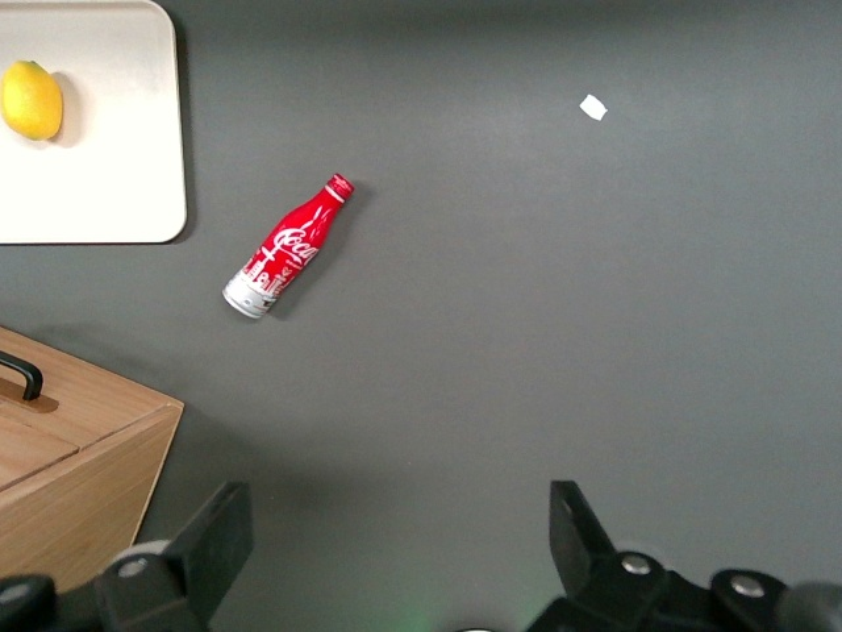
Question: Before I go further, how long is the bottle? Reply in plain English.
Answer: Physically, the bottle is about 7.3 inches in length.

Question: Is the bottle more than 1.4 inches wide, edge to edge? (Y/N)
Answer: Y.

